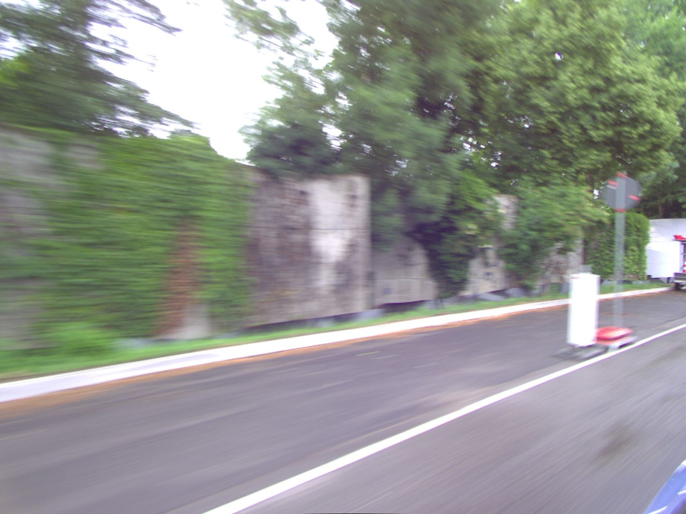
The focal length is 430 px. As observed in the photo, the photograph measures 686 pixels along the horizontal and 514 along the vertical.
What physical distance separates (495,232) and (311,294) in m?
7.49

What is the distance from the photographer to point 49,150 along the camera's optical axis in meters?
8.02

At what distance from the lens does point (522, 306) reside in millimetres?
12041

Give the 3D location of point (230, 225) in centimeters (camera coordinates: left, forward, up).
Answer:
(262, 996, 69)

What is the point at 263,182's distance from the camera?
439 inches

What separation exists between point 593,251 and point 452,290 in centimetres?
1354

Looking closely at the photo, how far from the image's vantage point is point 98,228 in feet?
27.6

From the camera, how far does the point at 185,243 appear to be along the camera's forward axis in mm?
8598

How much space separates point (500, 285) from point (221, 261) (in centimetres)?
1052

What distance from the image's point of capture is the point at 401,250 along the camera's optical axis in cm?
1549

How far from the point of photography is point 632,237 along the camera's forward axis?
23.4 metres

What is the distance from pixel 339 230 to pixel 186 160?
15.6 feet

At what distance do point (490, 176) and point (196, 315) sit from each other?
13724 millimetres

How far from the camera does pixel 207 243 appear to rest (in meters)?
8.42

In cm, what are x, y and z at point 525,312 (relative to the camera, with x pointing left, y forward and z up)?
(-501, 1153, -147)

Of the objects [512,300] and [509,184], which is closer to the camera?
[512,300]

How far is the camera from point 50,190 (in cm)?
797

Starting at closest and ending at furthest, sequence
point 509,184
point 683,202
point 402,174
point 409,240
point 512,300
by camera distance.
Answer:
point 402,174 → point 512,300 → point 409,240 → point 509,184 → point 683,202

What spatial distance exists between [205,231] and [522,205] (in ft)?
40.4

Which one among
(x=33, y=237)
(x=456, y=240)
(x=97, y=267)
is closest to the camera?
(x=33, y=237)

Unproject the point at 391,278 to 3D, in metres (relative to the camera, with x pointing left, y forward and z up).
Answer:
(-1.77, 15.32, -0.75)

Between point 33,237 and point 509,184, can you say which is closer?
point 33,237

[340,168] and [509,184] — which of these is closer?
[340,168]
